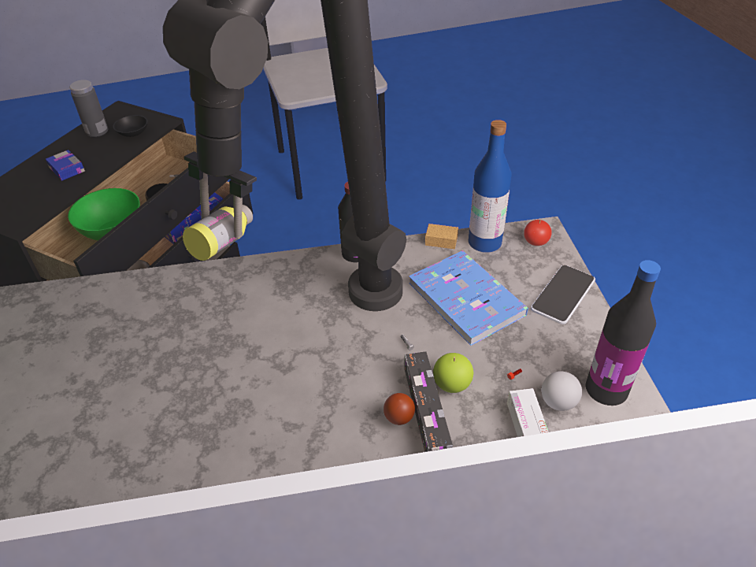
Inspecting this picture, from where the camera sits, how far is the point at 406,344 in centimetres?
129.4

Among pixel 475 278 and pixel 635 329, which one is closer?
pixel 635 329

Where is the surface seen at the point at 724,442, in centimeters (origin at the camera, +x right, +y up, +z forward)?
(33.9, -15.6, 65.8)

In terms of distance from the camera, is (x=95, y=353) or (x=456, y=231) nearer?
(x=95, y=353)

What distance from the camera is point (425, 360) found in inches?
47.90

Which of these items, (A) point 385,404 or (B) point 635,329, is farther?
(A) point 385,404

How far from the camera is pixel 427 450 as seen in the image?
1.099 m

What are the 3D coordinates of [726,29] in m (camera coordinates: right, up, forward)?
(2.000, 1.458, 3.848)

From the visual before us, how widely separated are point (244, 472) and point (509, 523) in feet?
1.799

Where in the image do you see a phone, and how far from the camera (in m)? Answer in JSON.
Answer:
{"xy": [562, 294], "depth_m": 1.378}

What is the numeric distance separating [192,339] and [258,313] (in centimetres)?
14.0

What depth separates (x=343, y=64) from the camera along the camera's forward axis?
3.251 feet

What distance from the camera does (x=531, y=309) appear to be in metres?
1.355

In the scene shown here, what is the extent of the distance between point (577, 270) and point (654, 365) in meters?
0.957

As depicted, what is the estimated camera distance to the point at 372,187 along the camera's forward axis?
116.6 centimetres

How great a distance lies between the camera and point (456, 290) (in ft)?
4.509

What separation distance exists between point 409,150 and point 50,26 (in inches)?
76.93

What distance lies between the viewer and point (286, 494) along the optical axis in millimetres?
589
